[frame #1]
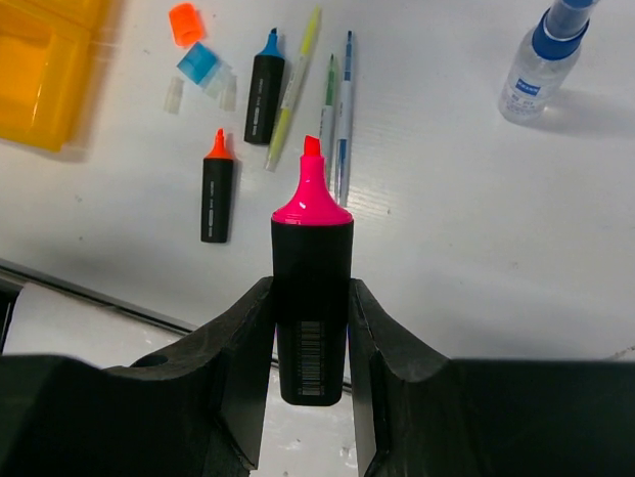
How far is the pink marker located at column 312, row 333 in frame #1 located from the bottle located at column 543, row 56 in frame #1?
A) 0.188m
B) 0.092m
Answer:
A
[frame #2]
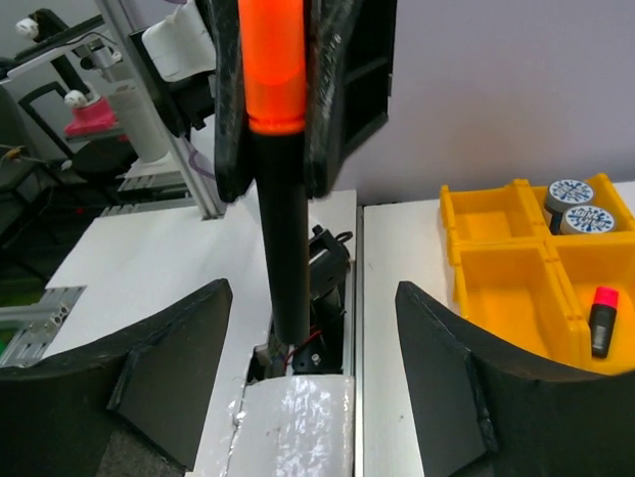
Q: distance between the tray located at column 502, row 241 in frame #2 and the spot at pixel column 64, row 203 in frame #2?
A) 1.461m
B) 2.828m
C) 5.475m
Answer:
B
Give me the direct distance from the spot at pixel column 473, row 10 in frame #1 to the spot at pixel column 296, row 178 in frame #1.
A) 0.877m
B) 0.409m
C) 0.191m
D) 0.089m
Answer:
C
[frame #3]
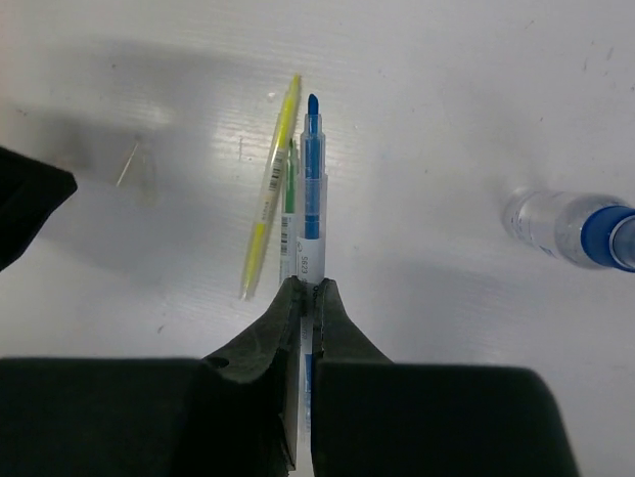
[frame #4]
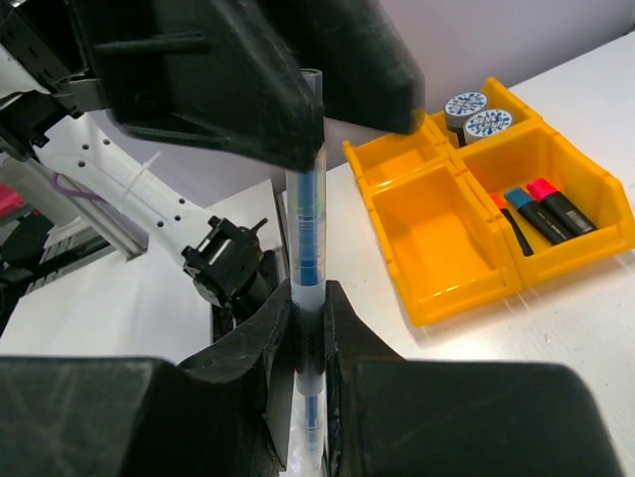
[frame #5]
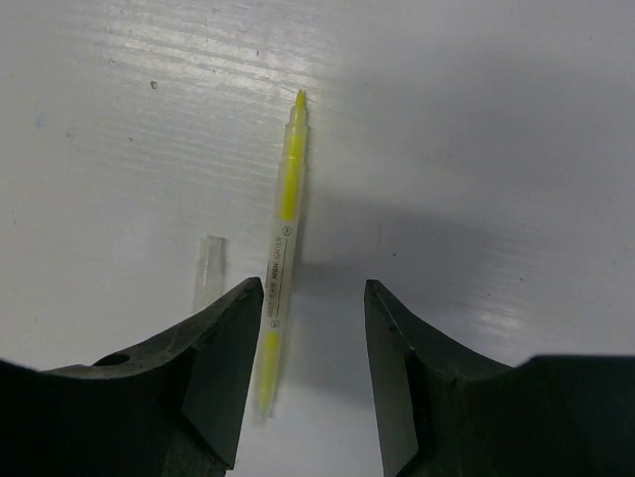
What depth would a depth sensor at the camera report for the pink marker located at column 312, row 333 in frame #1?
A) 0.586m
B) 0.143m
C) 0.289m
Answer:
B
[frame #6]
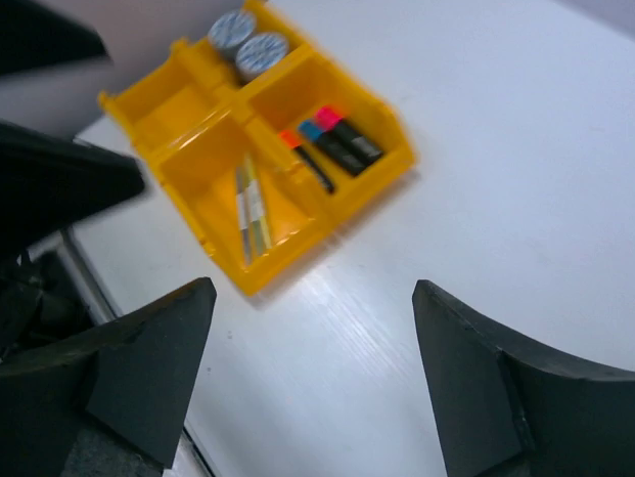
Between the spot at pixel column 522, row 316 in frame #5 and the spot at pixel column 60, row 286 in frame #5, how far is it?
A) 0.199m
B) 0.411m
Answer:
A
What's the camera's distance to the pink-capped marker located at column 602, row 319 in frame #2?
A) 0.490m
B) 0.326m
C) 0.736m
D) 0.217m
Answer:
A
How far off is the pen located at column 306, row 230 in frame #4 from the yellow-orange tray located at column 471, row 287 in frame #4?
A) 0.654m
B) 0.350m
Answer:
B
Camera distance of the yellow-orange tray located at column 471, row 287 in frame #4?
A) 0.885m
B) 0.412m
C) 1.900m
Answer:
B
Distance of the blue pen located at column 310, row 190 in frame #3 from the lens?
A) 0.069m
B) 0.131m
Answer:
B
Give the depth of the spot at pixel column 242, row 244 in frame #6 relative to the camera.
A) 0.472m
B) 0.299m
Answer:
A
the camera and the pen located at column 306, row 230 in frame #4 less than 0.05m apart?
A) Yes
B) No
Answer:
B
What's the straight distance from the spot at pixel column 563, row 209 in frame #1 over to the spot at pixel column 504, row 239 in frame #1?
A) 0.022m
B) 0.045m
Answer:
B
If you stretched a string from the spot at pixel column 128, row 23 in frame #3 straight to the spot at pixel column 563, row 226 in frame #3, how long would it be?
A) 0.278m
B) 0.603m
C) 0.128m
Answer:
A
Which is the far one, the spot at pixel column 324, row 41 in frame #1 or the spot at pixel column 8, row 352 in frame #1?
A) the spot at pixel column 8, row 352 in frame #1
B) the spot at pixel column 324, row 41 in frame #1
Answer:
A
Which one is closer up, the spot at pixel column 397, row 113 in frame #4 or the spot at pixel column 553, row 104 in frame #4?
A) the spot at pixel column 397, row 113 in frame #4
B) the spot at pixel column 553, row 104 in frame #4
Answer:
A
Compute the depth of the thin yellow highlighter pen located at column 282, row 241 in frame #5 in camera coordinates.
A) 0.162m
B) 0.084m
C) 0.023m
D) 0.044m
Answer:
A
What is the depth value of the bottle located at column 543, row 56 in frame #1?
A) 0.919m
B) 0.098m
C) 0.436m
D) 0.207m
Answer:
D
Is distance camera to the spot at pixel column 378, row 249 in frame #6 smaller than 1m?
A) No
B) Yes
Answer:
B
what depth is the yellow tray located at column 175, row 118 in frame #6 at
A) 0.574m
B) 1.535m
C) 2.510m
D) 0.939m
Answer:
A
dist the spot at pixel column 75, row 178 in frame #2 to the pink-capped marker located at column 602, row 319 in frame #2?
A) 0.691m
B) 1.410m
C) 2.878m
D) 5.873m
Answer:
C
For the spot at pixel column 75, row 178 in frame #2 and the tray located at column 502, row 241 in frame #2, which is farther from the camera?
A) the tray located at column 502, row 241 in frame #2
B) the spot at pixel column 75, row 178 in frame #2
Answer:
B
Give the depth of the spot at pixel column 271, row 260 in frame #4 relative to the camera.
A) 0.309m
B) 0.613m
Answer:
B
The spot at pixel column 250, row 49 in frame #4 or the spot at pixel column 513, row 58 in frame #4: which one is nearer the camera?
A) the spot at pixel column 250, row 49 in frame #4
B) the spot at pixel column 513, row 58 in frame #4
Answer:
A
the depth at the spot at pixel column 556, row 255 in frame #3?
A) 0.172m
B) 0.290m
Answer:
A
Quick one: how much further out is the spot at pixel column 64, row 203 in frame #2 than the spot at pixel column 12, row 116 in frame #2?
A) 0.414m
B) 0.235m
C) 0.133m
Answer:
A
